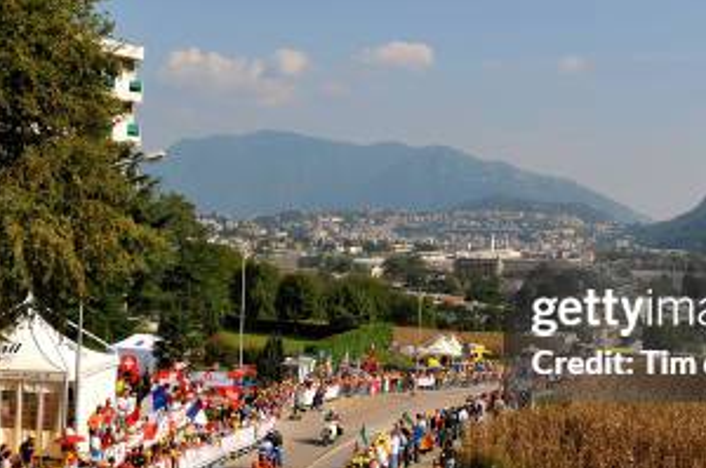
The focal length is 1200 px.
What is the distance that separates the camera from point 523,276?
95.6 ft

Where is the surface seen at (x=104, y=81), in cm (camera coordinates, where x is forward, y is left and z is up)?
(2821, 585, 361)

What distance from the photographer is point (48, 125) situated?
2658cm

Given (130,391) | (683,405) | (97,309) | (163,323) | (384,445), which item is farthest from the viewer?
(163,323)

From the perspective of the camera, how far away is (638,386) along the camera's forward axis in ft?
104

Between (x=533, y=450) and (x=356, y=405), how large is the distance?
19148 mm

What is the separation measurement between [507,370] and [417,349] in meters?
28.7

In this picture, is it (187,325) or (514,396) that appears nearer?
(514,396)

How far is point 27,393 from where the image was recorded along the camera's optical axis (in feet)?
99.0

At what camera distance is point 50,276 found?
84.0 feet

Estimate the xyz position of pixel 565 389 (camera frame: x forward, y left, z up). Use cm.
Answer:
(3634, -643, -468)

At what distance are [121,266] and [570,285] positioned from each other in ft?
34.2

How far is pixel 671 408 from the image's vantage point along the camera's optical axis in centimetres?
3168

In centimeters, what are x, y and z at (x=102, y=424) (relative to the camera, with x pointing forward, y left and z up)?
(3069, 633, -480)

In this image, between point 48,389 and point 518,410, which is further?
point 518,410

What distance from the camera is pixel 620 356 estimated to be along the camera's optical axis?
2828 centimetres

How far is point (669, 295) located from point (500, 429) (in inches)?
286

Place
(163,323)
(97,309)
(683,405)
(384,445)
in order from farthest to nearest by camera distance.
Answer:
(163,323) → (97,309) → (683,405) → (384,445)

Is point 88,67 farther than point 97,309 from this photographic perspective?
No

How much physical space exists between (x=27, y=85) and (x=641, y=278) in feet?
47.8

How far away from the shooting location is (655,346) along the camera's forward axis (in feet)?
91.3

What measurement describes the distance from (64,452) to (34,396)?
500cm

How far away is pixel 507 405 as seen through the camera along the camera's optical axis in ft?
129
